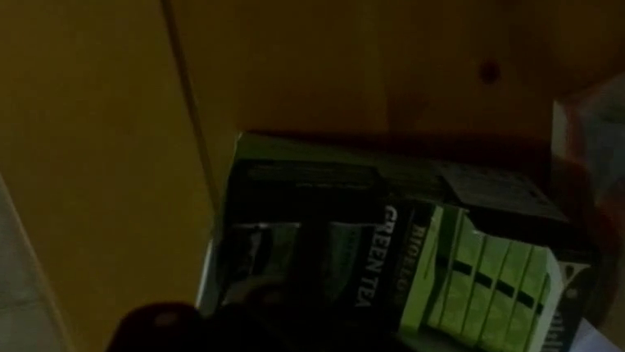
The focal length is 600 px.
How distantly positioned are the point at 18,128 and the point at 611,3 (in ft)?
0.826

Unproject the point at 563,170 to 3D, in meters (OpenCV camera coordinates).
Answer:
(0.115, -0.003, 0.263)

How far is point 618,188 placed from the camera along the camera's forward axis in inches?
8.93

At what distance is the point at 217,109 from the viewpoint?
0.257m

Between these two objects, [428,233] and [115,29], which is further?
[115,29]

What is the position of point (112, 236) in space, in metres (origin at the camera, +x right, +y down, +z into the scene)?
(-0.088, 0.027, 0.282)

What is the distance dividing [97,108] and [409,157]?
0.431 ft

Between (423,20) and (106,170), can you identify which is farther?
(106,170)

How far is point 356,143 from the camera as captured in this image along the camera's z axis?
268mm

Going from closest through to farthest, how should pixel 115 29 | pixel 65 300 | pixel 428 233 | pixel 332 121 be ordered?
pixel 428 233 → pixel 115 29 → pixel 332 121 → pixel 65 300

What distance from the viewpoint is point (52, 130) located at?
0.258m

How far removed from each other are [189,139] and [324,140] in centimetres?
5.7

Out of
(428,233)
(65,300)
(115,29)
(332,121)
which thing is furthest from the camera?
(65,300)

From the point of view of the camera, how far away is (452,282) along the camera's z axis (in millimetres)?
216

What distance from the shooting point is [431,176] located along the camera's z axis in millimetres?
240

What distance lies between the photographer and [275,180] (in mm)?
217

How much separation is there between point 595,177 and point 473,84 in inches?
2.57

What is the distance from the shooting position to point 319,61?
9.85 inches

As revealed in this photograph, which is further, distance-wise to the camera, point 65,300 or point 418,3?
point 65,300

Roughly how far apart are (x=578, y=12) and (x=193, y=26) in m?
0.161

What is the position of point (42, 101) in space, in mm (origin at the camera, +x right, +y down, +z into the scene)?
(-106, -30, 252)

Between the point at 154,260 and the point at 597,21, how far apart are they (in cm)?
22.6

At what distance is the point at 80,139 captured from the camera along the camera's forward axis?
0.260m
